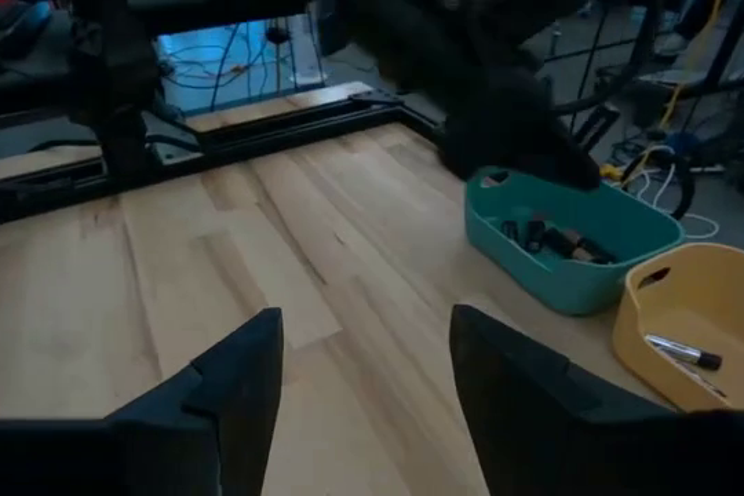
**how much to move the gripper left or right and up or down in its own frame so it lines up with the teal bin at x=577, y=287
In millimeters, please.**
right by 173 millimeters and down by 79 millimeters

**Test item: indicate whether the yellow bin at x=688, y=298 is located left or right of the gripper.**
right

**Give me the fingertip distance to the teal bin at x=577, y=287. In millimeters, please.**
approx. 268 millimeters

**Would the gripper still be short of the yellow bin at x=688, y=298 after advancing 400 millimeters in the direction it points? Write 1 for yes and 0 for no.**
0

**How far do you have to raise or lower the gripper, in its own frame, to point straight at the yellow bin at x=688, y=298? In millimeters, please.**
down by 90 millimeters

